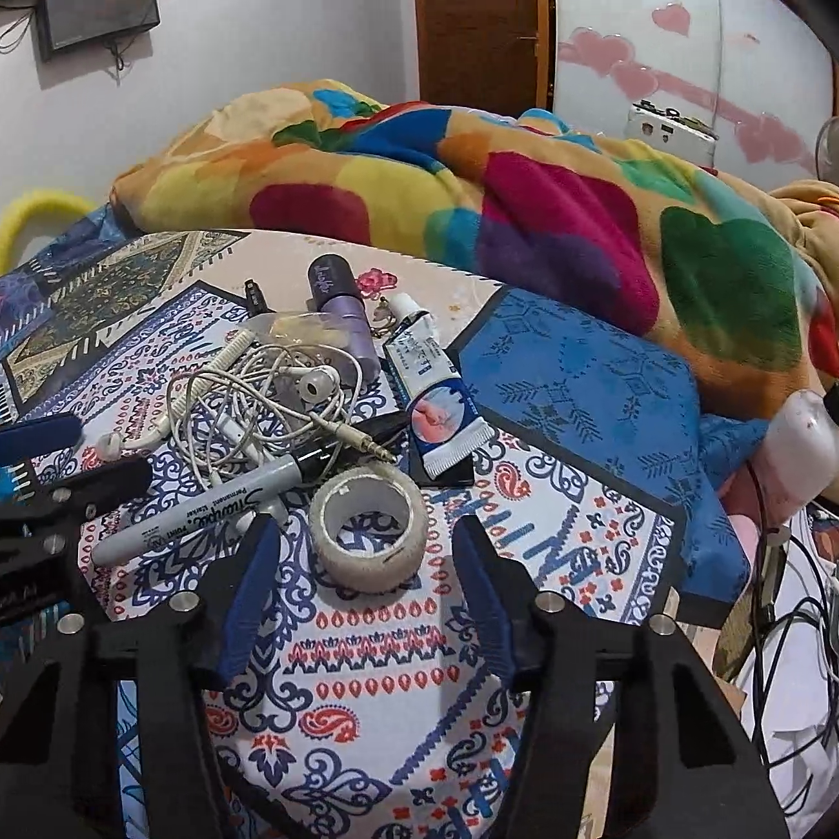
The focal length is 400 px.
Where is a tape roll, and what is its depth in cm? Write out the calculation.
Location: (375, 488)
Endpoints: (351, 469), (391, 589)
Size in pixels = √((391 - 351)² + (589 - 469)²) = 126 px
True size ≈ 3.9 cm
Depth = focal length × true size / size in pixels = 400 × 3.9 / 126 = 12.4 cm
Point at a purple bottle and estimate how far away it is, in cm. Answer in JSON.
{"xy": [332, 281], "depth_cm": 19.7}
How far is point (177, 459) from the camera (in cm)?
16.3
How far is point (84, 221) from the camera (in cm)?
48.5
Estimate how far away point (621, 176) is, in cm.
22.9
